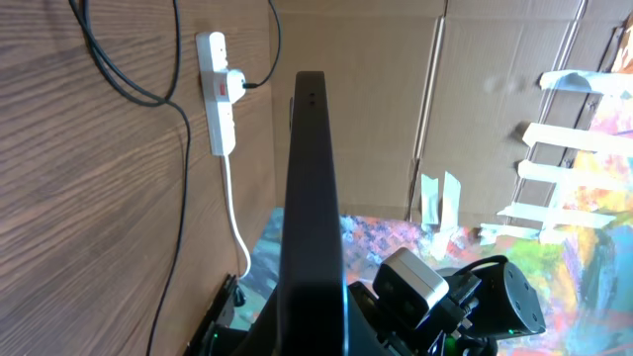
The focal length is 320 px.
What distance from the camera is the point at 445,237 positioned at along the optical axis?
1057 millimetres

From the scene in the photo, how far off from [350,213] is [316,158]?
0.98m

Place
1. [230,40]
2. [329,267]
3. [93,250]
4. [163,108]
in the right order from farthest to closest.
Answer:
[230,40] → [163,108] → [93,250] → [329,267]

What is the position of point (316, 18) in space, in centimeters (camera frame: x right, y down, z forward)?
(-0.1, -41.8, 83.5)

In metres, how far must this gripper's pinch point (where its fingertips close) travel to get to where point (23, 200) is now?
0.29

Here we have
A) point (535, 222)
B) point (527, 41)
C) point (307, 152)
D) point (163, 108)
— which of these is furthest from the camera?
point (535, 222)

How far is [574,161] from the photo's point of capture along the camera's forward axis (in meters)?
0.89

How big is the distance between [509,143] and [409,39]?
40.6cm

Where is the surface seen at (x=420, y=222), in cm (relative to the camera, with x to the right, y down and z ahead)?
(33.4, 14.0, 103.8)

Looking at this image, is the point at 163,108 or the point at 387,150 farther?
the point at 387,150

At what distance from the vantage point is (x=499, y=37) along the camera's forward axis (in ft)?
2.60

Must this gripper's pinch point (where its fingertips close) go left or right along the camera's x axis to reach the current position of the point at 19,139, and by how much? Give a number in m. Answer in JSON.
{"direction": "left", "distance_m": 0.233}

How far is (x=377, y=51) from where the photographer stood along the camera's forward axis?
84.4 cm

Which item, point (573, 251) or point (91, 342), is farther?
point (573, 251)

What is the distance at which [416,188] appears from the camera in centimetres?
98.9

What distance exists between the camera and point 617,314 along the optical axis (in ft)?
3.59

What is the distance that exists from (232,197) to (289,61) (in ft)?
1.40

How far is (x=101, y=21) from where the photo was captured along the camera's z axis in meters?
0.32

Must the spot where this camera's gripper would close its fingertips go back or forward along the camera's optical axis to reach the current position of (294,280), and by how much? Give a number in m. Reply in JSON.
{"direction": "back", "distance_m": 0.032}

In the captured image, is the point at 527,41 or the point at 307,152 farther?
the point at 527,41

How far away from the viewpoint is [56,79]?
27.7cm

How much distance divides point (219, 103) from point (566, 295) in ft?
4.14

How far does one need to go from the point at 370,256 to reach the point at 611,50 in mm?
866

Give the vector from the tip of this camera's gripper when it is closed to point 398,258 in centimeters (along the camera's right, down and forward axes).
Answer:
(5.7, 2.2, 12.7)

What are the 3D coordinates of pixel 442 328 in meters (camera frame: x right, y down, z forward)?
(0.085, 0.102, 0.217)

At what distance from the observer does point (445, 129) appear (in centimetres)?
90.1
